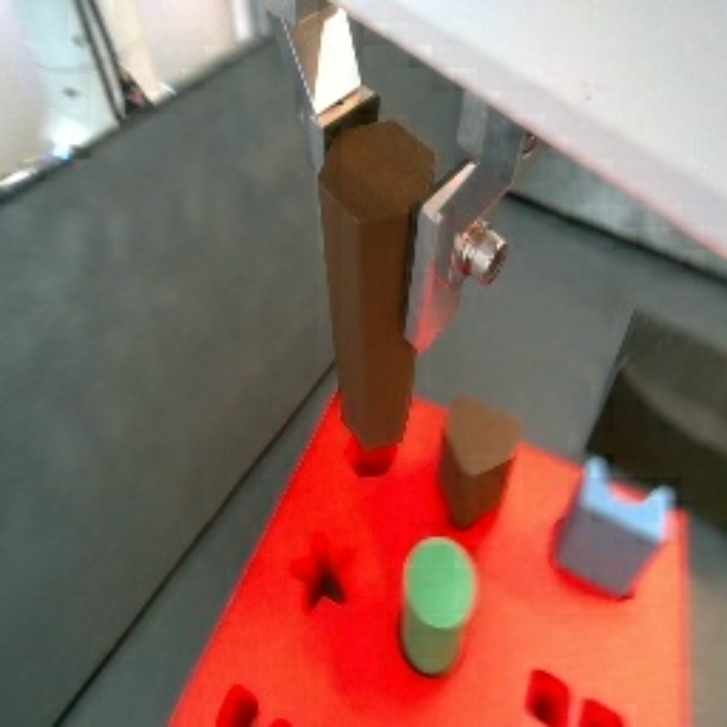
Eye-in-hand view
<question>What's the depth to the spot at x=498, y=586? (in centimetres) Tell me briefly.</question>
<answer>Along the camera's viewing axis, the spot at x=498, y=586 is 25.2cm out.</answer>
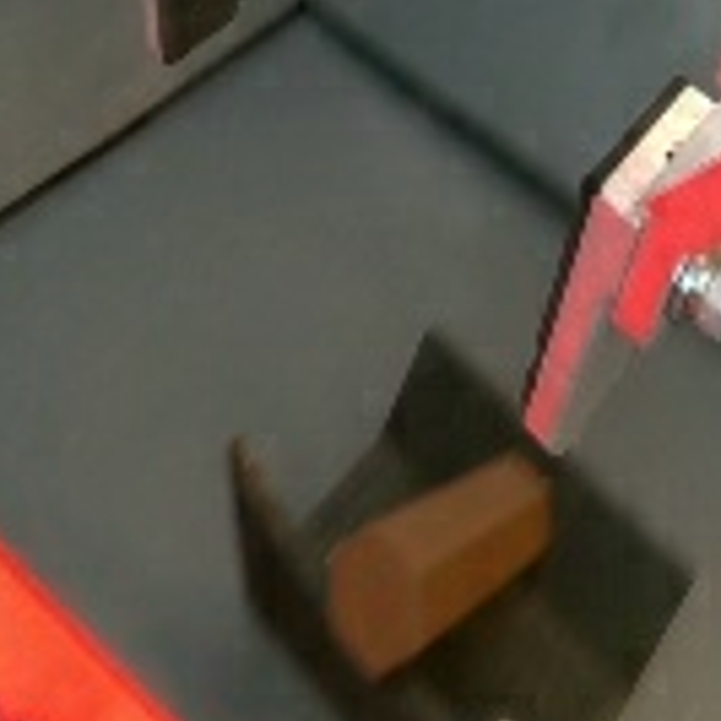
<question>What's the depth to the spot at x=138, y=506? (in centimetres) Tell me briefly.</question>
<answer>Along the camera's viewing axis, the spot at x=138, y=506 is 34.3cm out.</answer>
